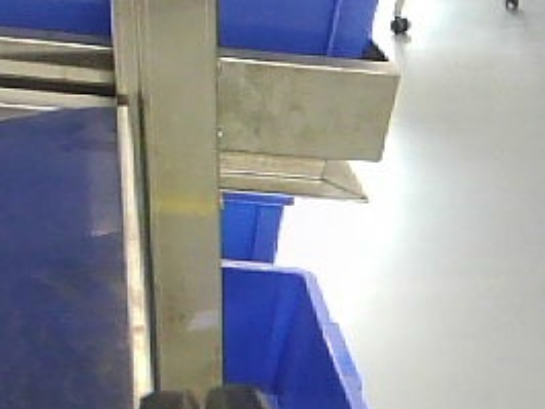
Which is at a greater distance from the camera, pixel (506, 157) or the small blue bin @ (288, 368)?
Pixel (506, 157)

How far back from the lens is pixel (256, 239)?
1.31 m

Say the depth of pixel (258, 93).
0.68 m

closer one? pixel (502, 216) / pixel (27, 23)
Pixel (27, 23)

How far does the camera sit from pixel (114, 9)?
0.59 m

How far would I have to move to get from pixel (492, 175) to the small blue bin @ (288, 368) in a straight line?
1.27 m

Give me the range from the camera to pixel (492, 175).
2.35 m

